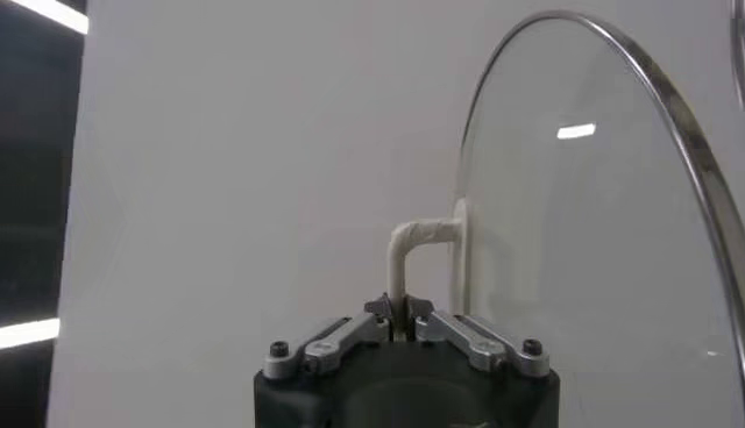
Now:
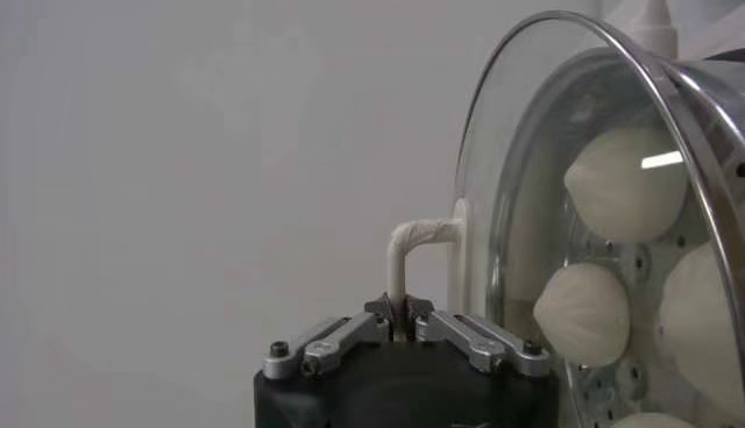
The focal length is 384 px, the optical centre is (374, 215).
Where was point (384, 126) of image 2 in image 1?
out of view
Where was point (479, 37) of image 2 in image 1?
out of view
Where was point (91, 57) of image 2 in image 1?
out of view
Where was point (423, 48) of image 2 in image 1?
out of view
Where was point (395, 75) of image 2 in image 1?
out of view
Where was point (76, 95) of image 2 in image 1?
out of view
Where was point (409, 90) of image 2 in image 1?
out of view
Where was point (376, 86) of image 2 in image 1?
out of view
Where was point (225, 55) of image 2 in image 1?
out of view
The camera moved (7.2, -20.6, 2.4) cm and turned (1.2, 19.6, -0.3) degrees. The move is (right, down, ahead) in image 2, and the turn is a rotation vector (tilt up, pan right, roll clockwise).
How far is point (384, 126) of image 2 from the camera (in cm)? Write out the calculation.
In image 1: out of view, so can't triangulate
Depth ≈ 59.8 cm
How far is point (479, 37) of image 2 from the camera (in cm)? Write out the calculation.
In image 1: out of view, so can't triangulate
Depth ≈ 62.0 cm
